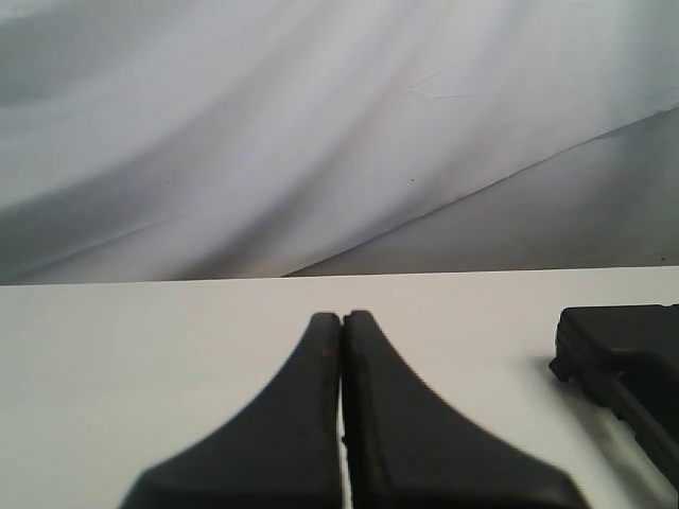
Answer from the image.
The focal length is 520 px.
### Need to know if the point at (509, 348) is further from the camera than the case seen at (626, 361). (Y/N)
Y

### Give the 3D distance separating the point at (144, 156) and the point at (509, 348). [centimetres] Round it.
Approximately 66cm

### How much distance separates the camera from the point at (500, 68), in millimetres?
Approximately 894mm

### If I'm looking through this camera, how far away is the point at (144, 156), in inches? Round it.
Approximately 35in

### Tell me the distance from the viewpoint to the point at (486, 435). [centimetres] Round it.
Approximately 7cm

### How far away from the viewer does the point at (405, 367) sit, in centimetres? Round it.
Approximately 9cm

